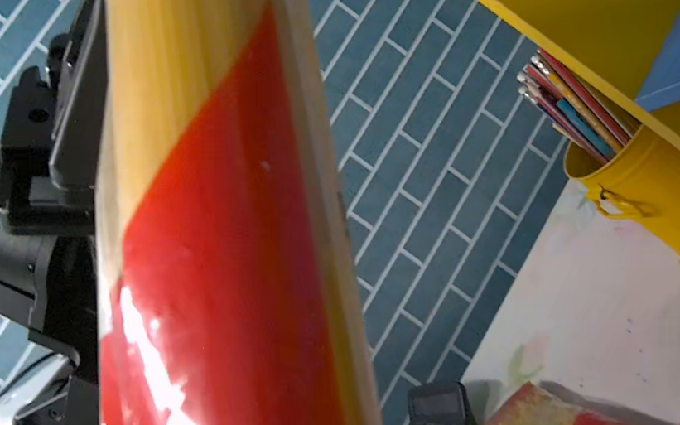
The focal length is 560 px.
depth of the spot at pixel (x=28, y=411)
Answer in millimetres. 262 millimetres
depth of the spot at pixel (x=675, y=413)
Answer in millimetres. 424 millimetres
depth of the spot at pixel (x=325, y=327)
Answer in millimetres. 77 millimetres
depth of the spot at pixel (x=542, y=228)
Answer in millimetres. 803 millimetres
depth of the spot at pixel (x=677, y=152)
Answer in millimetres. 426 millimetres
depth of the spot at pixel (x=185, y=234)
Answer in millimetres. 74 millimetres
